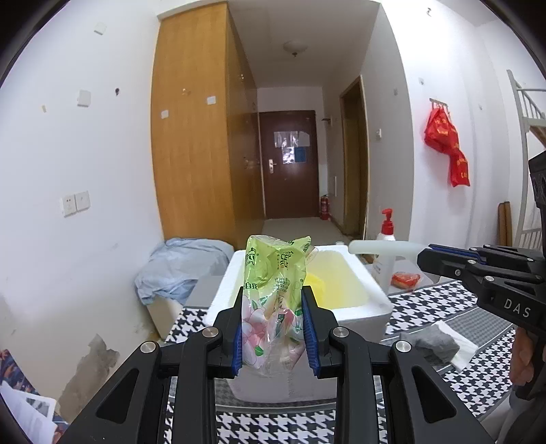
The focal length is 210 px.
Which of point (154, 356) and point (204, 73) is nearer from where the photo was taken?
point (154, 356)

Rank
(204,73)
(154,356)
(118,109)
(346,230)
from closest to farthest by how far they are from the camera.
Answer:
(154,356)
(118,109)
(204,73)
(346,230)

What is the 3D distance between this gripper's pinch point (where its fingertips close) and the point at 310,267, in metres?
0.195

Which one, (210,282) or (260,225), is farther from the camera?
(260,225)

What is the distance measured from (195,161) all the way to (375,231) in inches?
68.35

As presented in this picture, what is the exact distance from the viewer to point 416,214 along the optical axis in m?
1.274

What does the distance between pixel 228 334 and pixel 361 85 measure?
2.430 meters

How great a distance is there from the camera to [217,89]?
3.673 ft

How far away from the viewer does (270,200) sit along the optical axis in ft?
12.767

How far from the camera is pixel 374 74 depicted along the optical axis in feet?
4.391

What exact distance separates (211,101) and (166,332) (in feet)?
5.124

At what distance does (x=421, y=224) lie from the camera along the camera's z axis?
4.252 feet

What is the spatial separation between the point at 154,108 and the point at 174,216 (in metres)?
0.858

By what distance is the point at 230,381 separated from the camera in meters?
0.201

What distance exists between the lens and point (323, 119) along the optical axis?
10.227 feet

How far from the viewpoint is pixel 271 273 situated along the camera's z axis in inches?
4.27

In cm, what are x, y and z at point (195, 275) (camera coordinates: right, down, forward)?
(-43.6, 20.7, 108.8)

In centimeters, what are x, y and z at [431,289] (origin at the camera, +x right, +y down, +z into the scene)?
(39.9, 13.2, 41.3)

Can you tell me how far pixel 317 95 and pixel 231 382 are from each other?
13.752 feet

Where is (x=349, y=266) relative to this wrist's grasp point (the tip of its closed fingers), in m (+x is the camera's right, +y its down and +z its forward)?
(0.098, 0.003, 0.131)

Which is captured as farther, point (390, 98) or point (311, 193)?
point (311, 193)

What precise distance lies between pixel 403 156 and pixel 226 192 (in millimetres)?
1328

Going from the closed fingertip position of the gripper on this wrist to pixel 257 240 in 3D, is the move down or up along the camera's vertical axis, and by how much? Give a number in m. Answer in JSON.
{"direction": "up", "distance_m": 0.033}

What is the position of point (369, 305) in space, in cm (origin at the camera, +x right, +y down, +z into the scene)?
(9.2, 6.5, 18.1)

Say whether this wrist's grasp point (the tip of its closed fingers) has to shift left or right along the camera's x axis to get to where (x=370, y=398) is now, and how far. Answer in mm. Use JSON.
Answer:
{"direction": "right", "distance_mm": 29}

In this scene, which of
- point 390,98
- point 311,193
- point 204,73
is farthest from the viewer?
point 311,193

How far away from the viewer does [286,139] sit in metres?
3.521
